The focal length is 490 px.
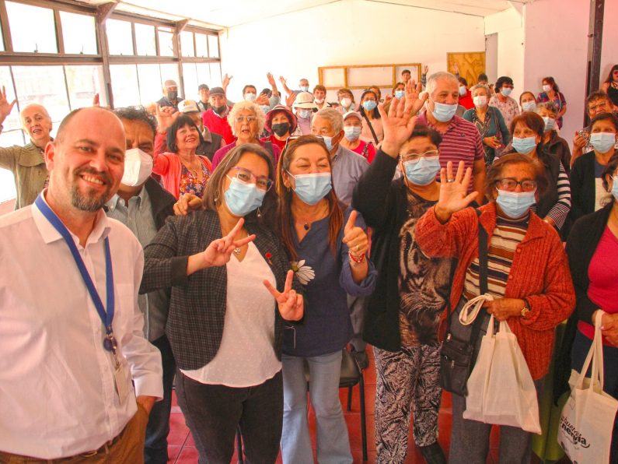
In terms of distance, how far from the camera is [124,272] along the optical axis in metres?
1.48

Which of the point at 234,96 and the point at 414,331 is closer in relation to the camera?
the point at 414,331

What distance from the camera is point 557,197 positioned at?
10.4 ft

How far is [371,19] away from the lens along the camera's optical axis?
42.4 ft

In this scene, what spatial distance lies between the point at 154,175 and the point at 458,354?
7.15 ft

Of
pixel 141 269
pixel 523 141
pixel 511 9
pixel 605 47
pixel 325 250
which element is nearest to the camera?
pixel 141 269

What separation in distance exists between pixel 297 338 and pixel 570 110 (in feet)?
27.4

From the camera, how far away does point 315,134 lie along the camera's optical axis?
3373 mm

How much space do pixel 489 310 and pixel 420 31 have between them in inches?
488

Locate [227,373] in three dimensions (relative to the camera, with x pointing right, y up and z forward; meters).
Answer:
(-0.30, -0.52, 1.79)

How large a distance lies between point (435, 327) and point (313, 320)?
56 cm

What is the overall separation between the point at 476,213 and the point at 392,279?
17.9 inches

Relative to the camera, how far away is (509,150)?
11.7 feet

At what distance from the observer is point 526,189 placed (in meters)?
1.97

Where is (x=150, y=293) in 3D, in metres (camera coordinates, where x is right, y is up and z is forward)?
(-0.70, -0.27, 2.16)

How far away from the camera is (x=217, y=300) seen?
1768 millimetres

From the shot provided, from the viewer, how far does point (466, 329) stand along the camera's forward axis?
80.0 inches

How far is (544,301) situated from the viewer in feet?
6.28

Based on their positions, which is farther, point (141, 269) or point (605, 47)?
point (605, 47)

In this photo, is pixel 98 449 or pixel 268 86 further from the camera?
pixel 268 86

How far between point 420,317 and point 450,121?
145 cm

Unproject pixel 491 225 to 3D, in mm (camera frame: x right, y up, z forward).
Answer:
(754, 27, 1998)

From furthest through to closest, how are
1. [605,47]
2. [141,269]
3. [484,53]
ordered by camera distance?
[484,53], [605,47], [141,269]
